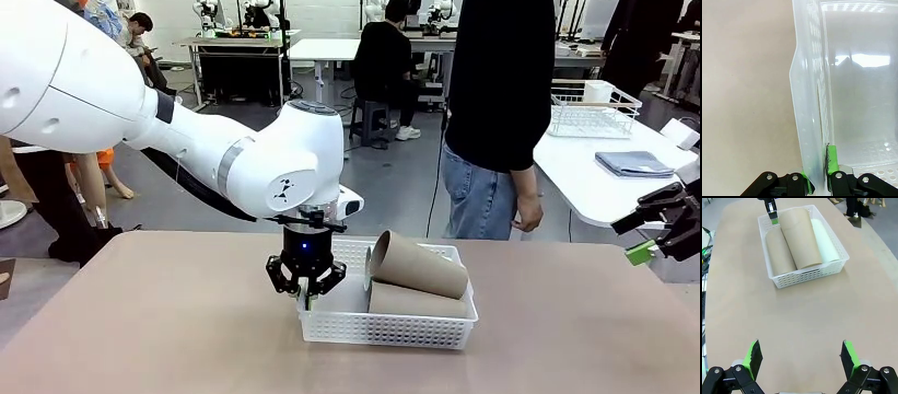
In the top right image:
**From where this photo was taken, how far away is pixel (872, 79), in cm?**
16.4cm

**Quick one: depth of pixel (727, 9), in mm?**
175mm

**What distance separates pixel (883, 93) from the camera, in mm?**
166mm

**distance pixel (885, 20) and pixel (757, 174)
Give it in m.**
0.262m

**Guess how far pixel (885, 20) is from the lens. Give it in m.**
0.147m

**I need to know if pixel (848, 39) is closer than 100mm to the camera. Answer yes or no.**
no

